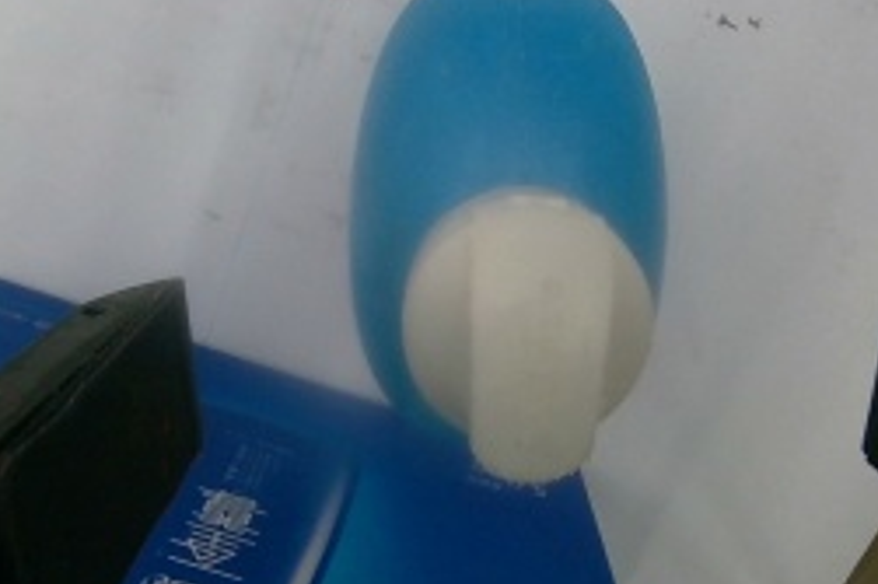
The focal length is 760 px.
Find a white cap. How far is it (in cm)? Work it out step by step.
Location: (526, 344)
Endpoints: (459, 424), (588, 212)
Apparent size = sqrt((588 - 459)^2 + (424 - 212)^2) = 248 px
True size ≈ 3.1 cm
Depth = focal length * true size / apparent size = 760 * 3.1 / 248 = 9.5 cm
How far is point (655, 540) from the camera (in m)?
0.33
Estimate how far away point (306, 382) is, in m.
0.30
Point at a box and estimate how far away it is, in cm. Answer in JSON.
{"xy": [379, 578], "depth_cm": 21.0}
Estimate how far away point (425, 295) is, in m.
0.10
